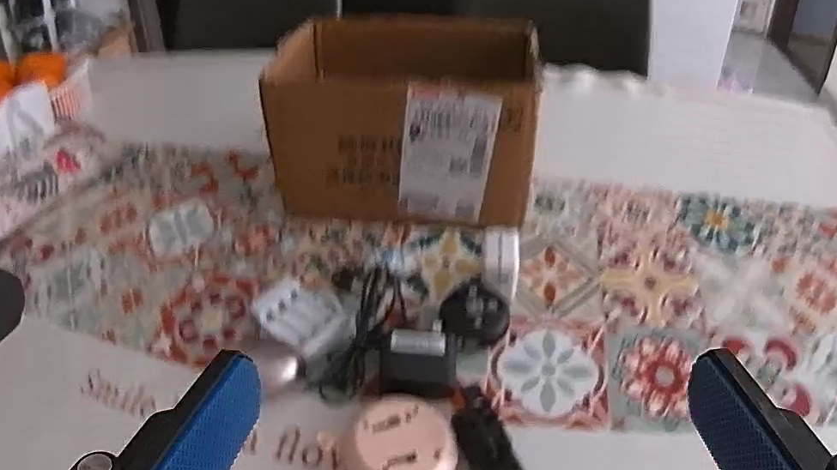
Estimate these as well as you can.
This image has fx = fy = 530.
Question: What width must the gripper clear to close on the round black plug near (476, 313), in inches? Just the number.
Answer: 2.1

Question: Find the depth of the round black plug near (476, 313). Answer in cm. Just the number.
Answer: 38.9

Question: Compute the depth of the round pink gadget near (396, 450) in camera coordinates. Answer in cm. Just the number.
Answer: 28.9

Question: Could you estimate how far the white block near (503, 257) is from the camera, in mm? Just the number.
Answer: 411

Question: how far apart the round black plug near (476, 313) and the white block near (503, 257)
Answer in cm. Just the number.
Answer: 5.0

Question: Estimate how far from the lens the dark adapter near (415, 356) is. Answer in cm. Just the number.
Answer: 35.2

